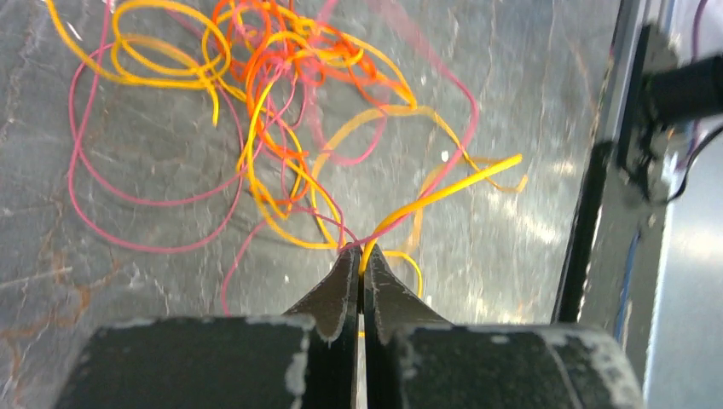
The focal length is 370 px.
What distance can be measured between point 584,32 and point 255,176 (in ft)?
1.192

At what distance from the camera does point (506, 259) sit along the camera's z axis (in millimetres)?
279

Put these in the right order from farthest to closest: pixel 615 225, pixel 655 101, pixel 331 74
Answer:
pixel 655 101 → pixel 615 225 → pixel 331 74

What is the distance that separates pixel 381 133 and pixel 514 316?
6.76 inches

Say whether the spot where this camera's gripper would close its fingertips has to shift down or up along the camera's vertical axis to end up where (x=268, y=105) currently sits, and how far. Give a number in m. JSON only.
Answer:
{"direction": "up", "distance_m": 0.074}

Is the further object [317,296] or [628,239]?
[628,239]

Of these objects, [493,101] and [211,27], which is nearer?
[211,27]

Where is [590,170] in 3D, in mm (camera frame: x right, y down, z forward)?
(215, -33, 352)

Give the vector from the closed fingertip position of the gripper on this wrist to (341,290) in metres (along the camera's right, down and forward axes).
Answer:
(-0.004, 0.003, -0.054)

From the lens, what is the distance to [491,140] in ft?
0.931

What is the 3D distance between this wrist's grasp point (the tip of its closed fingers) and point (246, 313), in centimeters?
7.7

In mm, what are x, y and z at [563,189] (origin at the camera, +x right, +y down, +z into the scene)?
(173, -13, 323)

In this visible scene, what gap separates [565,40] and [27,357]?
1.441 feet

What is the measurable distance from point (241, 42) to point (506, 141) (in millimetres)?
206

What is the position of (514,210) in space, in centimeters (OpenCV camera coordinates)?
(11.6, 0.5, 28.9)

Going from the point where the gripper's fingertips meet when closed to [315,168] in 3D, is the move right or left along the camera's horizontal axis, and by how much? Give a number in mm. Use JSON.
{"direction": "left", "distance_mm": 27}

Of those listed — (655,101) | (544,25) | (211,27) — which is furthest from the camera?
(655,101)

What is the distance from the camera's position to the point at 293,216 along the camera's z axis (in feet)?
0.659

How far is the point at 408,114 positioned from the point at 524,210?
0.421 ft

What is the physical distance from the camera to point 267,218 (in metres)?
0.194

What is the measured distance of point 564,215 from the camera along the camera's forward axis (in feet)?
1.052

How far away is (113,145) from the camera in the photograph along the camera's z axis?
163 millimetres

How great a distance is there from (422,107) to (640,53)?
0.328 meters

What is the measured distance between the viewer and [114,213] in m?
0.161

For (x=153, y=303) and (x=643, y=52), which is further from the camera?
(x=643, y=52)

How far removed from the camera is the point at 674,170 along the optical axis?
1.351 feet

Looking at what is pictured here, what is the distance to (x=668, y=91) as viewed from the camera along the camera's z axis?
1.220ft
